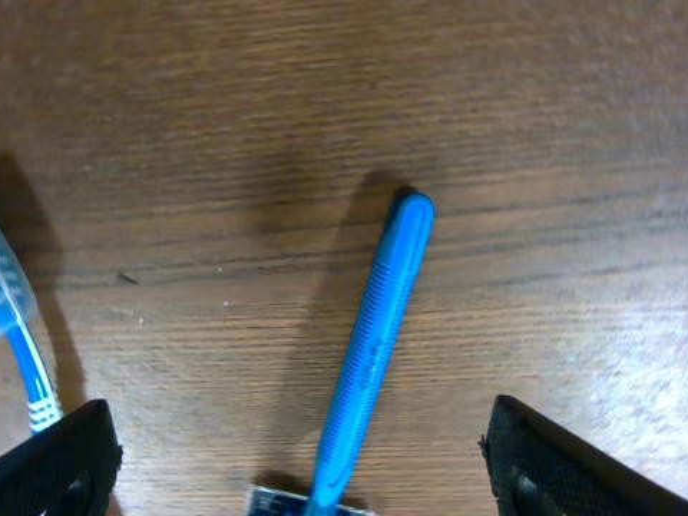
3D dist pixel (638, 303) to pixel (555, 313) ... 2.3 centimetres
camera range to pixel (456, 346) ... 14.0 centimetres
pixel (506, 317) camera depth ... 13.8 centimetres
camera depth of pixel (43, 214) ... 12.4 centimetres
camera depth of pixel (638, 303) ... 13.8 centimetres
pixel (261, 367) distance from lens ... 13.9 centimetres
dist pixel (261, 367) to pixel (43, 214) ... 7.6 centimetres
